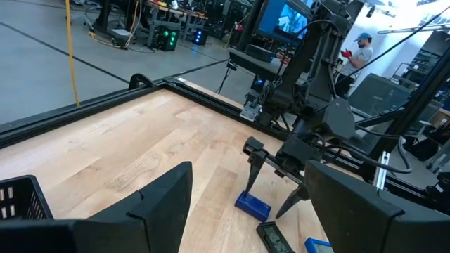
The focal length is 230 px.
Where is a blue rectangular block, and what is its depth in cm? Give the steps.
Location: (249, 204)
Edge pixels: (238, 197), (268, 215)
Size in pixels = √((268 − 238)² + (215 − 197)²) = 35 px
True size ≈ 6.1 cm
Distance from the camera = focal length × true size ÷ size in pixels = 230 × 6.1 ÷ 35 = 40.1 cm
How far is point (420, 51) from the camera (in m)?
3.78
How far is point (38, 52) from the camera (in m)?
2.60
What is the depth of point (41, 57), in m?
2.52
